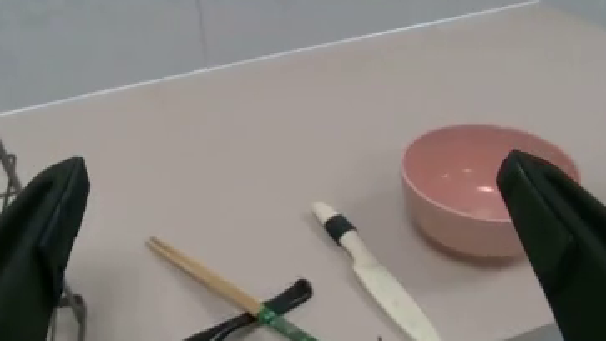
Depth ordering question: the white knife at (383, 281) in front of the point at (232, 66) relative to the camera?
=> yes
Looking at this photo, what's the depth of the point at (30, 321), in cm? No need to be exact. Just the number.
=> 9
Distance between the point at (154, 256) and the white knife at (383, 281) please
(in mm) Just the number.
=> 210
